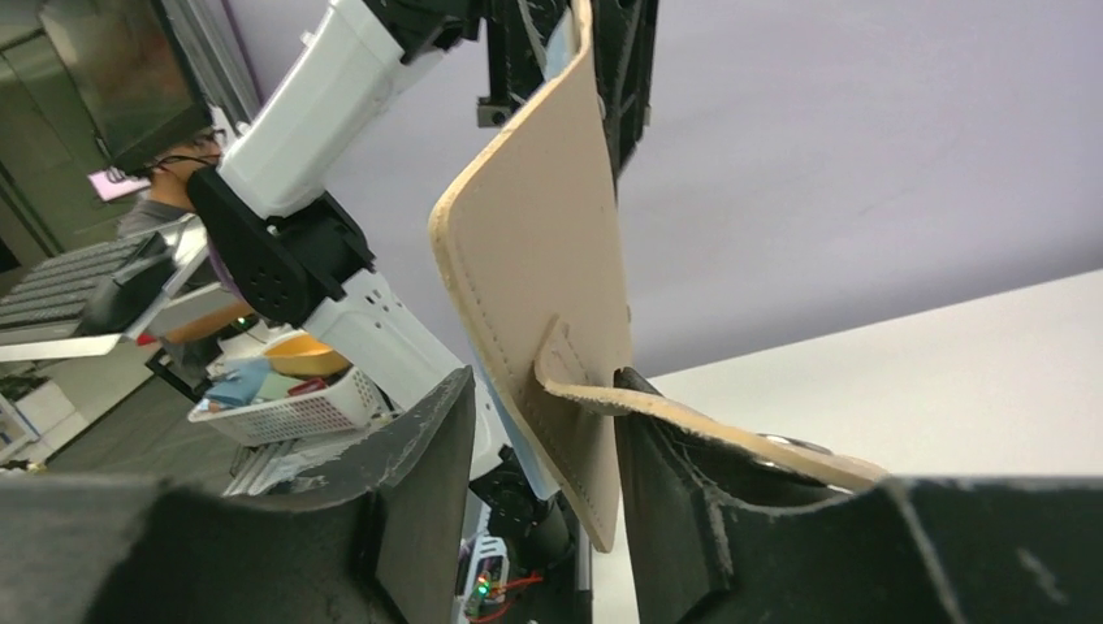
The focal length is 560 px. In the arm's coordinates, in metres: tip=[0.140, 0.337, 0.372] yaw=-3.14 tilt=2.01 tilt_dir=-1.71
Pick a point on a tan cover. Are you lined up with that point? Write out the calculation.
Tan cover: at (522, 221)
Spot straight below the gripper: below the picture
Gap right in the picture ~ 0.011 m
Gap up in the picture ~ -0.025 m (as if seen from straight overhead; perspective puts the point's pixel above the landing spot)
Picture right, in the arm's axes = (cos(yaw), sin(yaw)) = (cos(-3.14), sin(-3.14)) = (-1.000, -0.002)
Picture up, in the arm's axes = (-sin(yaw), cos(yaw)) = (0.002, -1.000)
Move = gap right * picture right + gap up * picture up = 0.011 * (-1.000, -0.002) + (-0.025) * (0.002, -1.000) = (-0.011, 0.025) m
Target = tip + move = (0.140, 0.337) + (-0.011, 0.025) = (0.129, 0.362) m
Distance to move = sqrt((-0.011)**2 + 0.025**2) = 0.027 m
Lined up (within 0.02 m)? 0.027 >= 0.02, so no
